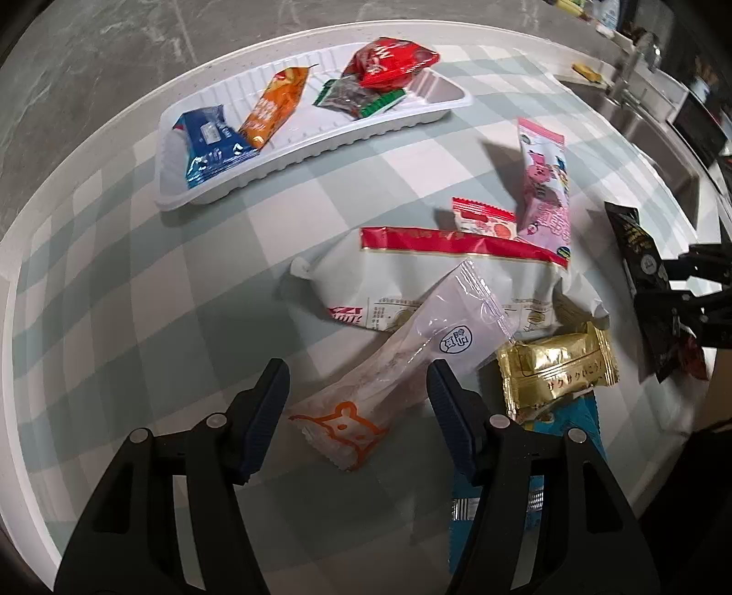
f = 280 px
What is the distance between the camera and the spot at (210, 244)?
7.7 inches
The spot at (192, 262) — depth?
7.5 inches
distance camera the spot at (425, 231)
5.9 inches
